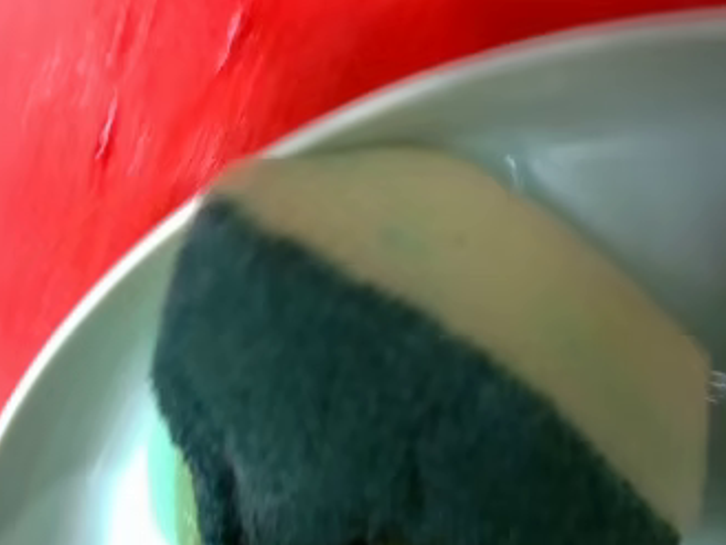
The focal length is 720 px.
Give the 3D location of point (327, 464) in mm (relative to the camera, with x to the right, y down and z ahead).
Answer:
(-4, 21, 79)

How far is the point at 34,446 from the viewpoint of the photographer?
0.095 metres

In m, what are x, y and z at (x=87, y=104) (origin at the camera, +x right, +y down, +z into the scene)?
(-0.036, -0.022, 0.091)

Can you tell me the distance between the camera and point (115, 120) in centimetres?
9.2

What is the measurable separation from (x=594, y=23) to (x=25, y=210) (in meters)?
0.076

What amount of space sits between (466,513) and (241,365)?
0.105 feet

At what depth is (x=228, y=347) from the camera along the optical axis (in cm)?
8.0

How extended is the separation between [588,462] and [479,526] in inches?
0.61

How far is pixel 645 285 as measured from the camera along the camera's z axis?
3.75 inches

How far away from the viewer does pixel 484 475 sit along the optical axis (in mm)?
84

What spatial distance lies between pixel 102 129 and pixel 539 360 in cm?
6.2

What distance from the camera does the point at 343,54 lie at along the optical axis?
9.0 centimetres

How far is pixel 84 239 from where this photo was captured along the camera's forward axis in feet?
0.314

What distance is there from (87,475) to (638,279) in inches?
3.14

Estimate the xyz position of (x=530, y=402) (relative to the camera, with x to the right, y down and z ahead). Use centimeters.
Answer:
(1.9, 1.5, 8.4)

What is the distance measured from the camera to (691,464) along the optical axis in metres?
0.100

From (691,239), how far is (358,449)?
0.162ft

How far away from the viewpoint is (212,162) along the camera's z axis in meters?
0.093

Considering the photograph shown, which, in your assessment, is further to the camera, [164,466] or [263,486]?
[164,466]
